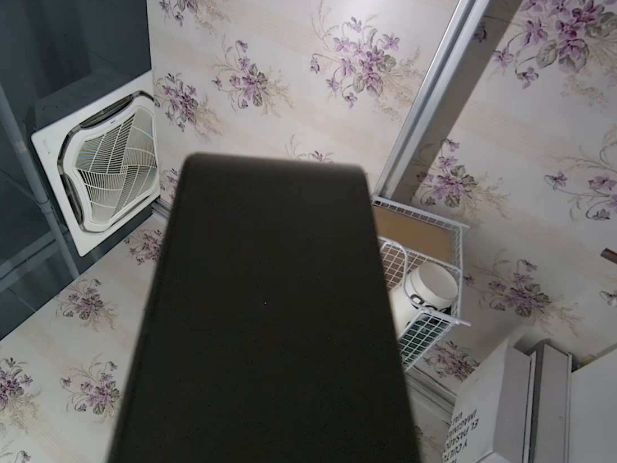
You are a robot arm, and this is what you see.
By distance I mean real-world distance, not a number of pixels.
- how far pixel 597,144 from pixel 312,87
Round it.
- Approx. 38 cm
- how far pixel 46,155 from pixel 36,413
Round it.
- Approx. 148 cm
- how far pixel 565,281 from pixel 436,390
Round it.
- Approx. 38 cm
- Depth estimate for pixel 61,45, please. Round it.
- Approx. 198 cm
- How far into the scene is pixel 565,281, counting from the camera? Round it.
- Approx. 63 cm
- Which is nearer in depth, pixel 312,87 or pixel 597,144?
- Pixel 597,144
- I'd like the distance from the camera to pixel 36,413. Round it.
- Approx. 64 cm
- Camera-to-pixel 436,390 range? Round it.
- Approx. 89 cm
